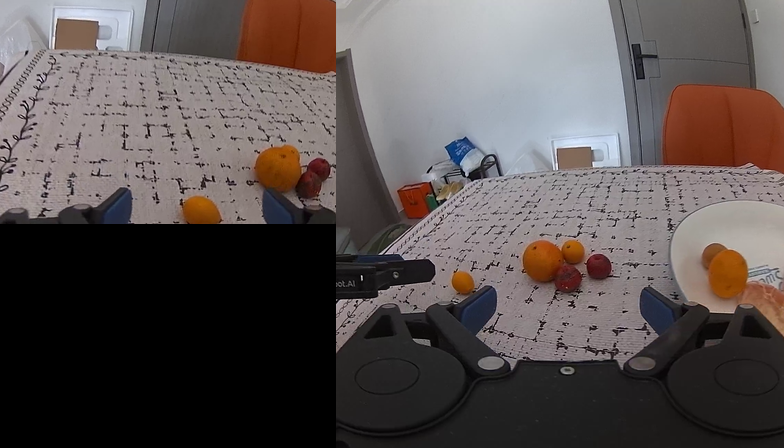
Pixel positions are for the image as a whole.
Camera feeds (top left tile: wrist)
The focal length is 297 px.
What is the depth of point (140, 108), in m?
0.332
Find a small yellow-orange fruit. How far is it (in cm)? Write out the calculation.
Position in the image: (201, 212)
Edges: (183, 216), (217, 207)
Apparent size = √((217 − 183)² + (216 − 207)²) = 35 px
Actual size ≈ 2.6 cm
Depth = focal length × actual size ÷ apparent size = 297 × 2.6 ÷ 35 = 22.1 cm
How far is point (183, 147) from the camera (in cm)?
28.4
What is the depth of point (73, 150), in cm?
24.9
